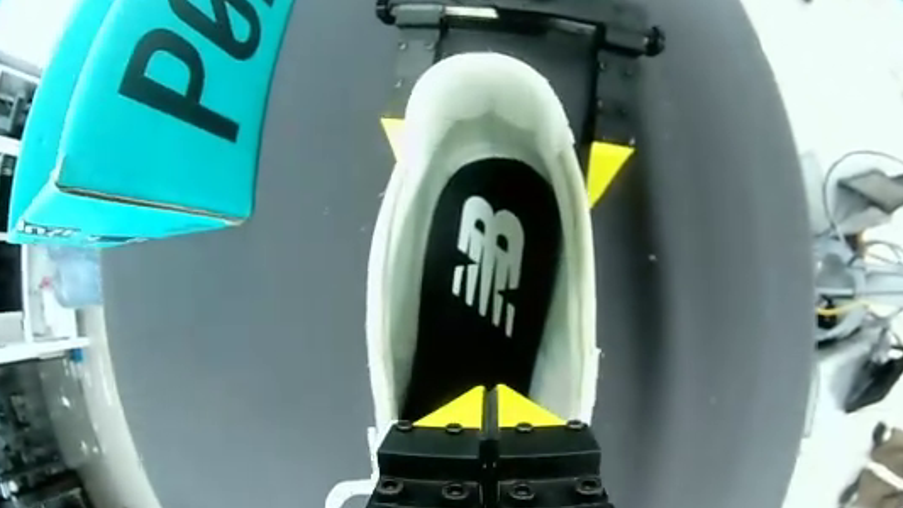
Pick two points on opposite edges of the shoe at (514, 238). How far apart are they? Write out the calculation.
Actual size ≈ 7.6 cm
Opposite edges: (372, 245), (592, 235)
Apparent size = √((592 - 372)² + (245 - 235)²) = 220 px
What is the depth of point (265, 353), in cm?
20.6
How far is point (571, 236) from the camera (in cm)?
12.5
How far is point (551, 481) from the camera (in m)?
0.07
